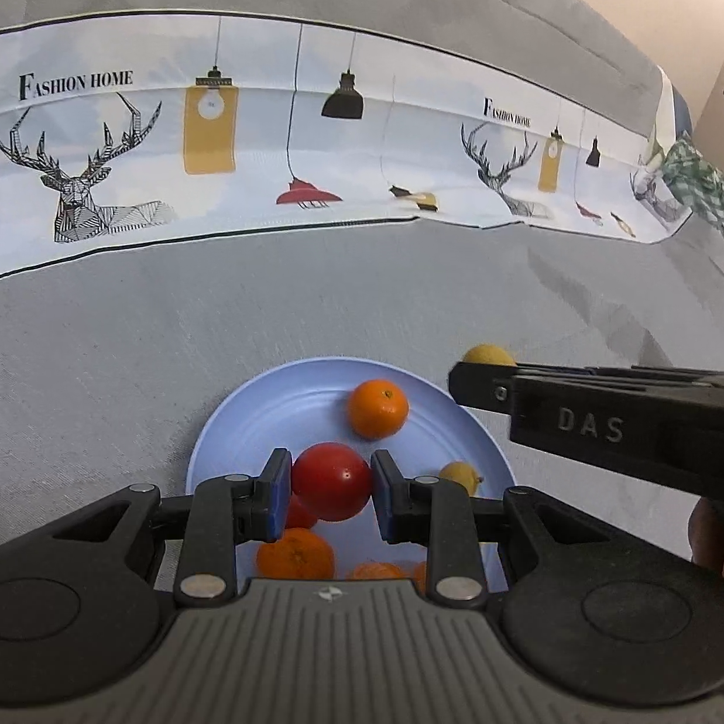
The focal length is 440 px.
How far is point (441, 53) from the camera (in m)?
0.494
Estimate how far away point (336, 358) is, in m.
0.297
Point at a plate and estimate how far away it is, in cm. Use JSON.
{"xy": [240, 425], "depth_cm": 25.8}
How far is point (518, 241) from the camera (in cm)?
54.2
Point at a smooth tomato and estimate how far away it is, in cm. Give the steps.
Pixel: (330, 481)
Edge pixels: (302, 451), (361, 510)
Span in pixels = sqrt((361 - 302)**2 + (510 - 451)**2) = 83 px
Real span ~ 2.9 cm
Distance = focal length * real span / span in pixels = 440 * 2.9 / 83 = 15.4 cm
